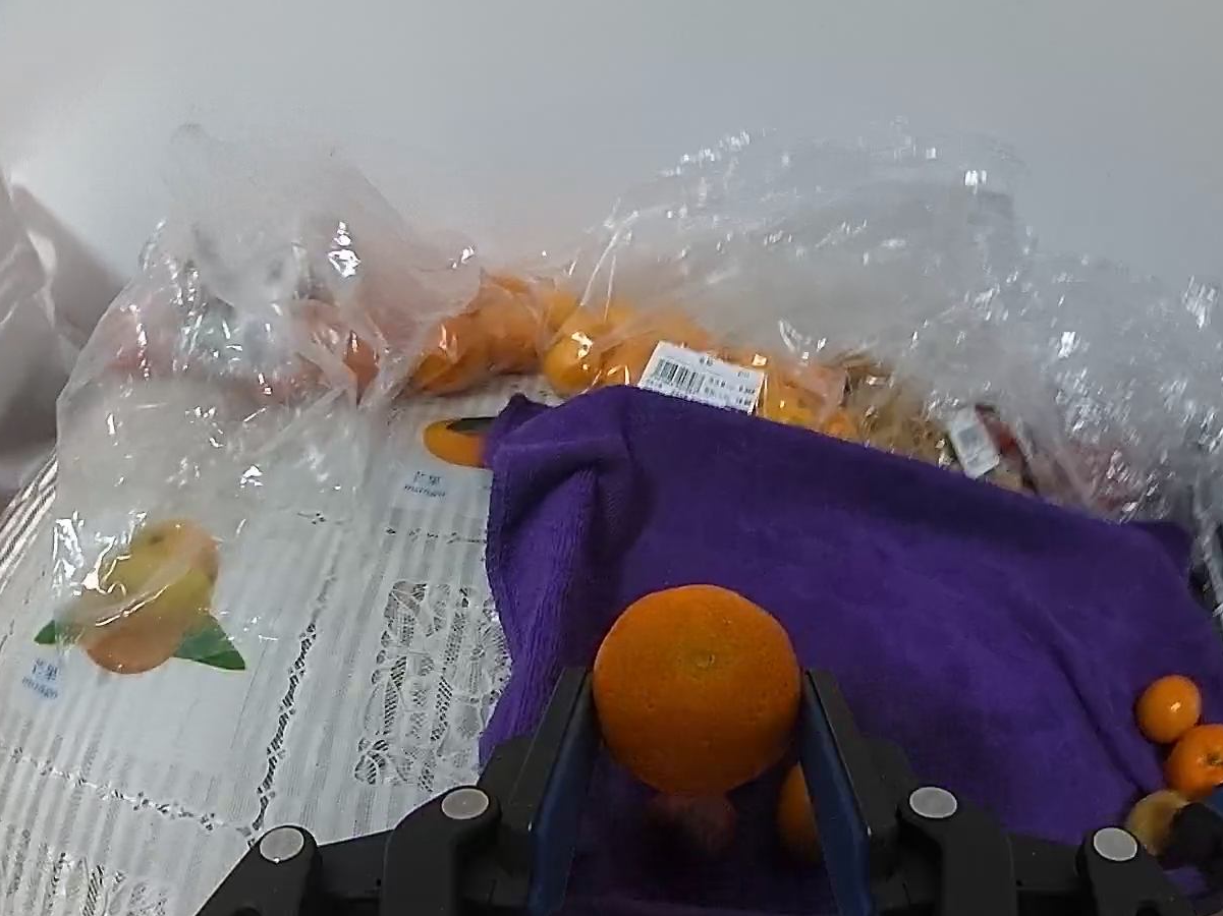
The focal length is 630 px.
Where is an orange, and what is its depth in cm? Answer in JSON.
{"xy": [698, 680], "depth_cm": 10.9}
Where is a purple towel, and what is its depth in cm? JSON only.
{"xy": [992, 629], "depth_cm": 25.2}
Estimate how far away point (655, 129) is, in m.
0.311
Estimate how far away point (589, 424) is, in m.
0.223
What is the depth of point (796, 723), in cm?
11.4
